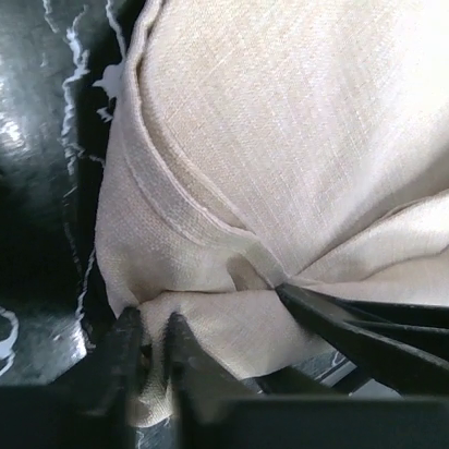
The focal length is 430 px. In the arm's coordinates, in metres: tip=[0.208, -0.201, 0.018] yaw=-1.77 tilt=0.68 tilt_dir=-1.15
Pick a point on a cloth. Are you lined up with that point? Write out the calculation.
Cloth: at (317, 146)
Where the gripper would land if lowered straight down: (157, 320)
Offset right in the image ≈ 0.082 m
Offset up in the image ≈ 0.050 m
Image right, in the arm's axes = (cos(yaw), sin(yaw)) = (cos(-1.77), sin(-1.77)) = (-0.198, -0.980)
Image up, in the arm's axes = (-sin(yaw), cos(yaw)) = (0.980, -0.198)
Move = offset right × image right + offset up × image up = 0.082 × (-0.198, -0.980) + 0.050 × (0.980, -0.198) = (0.033, -0.090) m
Goal = tip + move = (0.208, -0.201) + (0.033, -0.090) = (0.241, -0.291) m
Distance to move = √(0.033² + (-0.090)²) = 0.096 m
Lined up (within 0.02 m)? 0.096 ≥ 0.02, so no
